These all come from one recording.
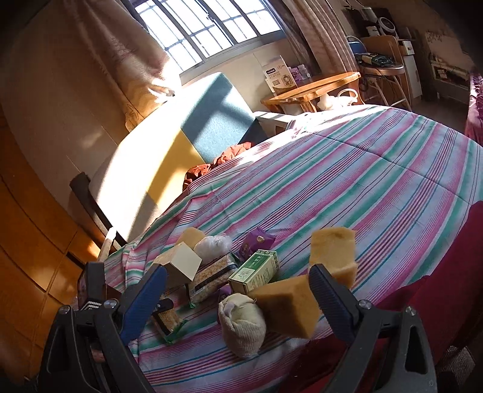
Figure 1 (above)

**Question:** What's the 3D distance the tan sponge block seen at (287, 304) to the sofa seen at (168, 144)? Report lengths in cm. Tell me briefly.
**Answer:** approx 98.8 cm

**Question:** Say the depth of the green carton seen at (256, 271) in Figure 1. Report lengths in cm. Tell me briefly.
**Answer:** 21.6 cm or so.

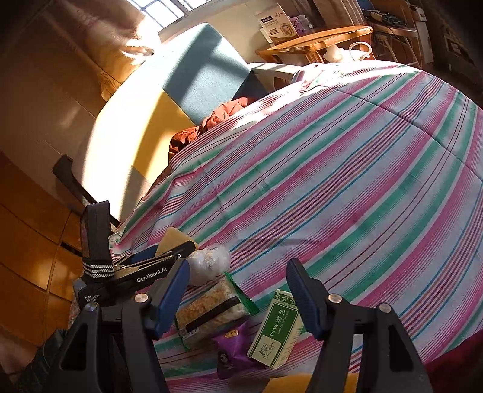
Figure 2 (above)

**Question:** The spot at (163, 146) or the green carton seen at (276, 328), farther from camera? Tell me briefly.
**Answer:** The spot at (163, 146), it's more distant.

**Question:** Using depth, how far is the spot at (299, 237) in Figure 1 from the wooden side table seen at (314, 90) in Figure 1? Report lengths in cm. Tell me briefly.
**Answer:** Just about 83.9 cm.

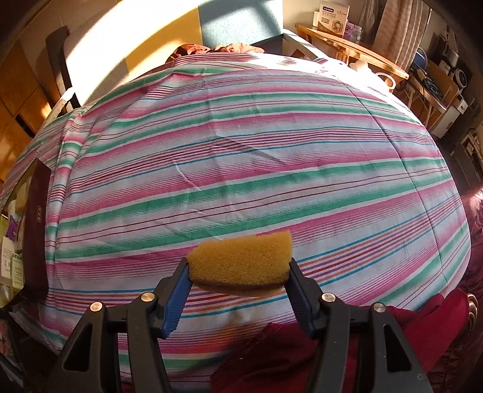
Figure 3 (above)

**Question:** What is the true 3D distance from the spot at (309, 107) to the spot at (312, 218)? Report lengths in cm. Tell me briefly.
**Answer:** I get 21.2 cm.

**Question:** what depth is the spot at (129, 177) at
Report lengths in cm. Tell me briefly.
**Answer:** Roughly 22.2 cm.

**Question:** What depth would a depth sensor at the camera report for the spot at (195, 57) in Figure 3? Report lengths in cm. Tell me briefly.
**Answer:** The camera is 30.8 cm from the spot at (195, 57) in Figure 3.

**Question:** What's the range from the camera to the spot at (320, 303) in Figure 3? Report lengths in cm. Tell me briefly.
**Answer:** That's 6.9 cm.

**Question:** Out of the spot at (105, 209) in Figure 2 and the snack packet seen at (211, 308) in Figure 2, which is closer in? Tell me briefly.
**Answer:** That would be the spot at (105, 209) in Figure 2.

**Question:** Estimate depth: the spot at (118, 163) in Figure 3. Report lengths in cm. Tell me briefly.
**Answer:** 23.4 cm or so.

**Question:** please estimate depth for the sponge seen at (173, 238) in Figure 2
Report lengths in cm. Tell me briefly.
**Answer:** 26.4 cm or so.

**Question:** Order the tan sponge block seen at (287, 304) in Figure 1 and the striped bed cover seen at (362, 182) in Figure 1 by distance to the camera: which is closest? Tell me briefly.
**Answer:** It's the tan sponge block.

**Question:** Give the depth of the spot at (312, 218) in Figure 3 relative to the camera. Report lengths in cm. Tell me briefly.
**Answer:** The depth is 19.4 cm.

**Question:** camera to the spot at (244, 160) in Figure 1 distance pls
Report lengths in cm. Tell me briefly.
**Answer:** 56.1 cm, roughly.

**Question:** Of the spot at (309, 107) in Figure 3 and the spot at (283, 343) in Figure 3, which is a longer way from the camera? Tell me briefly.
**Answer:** It's the spot at (309, 107) in Figure 3.

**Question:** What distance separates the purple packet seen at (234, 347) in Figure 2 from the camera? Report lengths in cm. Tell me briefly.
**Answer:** Estimated at 14.0 cm.

